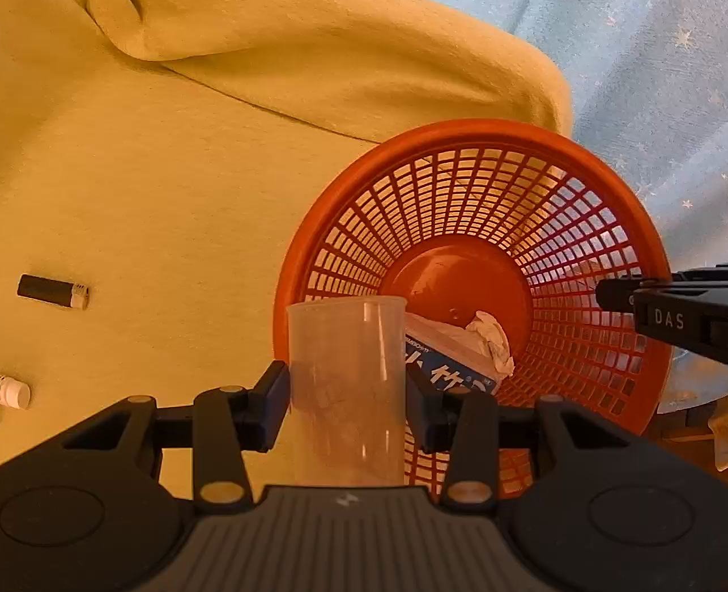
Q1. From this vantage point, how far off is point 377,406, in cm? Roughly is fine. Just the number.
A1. 13

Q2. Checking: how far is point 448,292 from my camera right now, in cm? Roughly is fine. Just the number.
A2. 34

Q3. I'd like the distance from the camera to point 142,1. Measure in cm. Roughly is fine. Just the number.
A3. 35

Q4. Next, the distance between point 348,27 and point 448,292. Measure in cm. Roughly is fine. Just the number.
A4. 25

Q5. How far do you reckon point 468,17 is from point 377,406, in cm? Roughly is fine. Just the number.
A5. 34

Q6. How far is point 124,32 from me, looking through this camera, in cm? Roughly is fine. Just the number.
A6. 37

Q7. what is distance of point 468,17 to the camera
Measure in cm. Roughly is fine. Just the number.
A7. 31

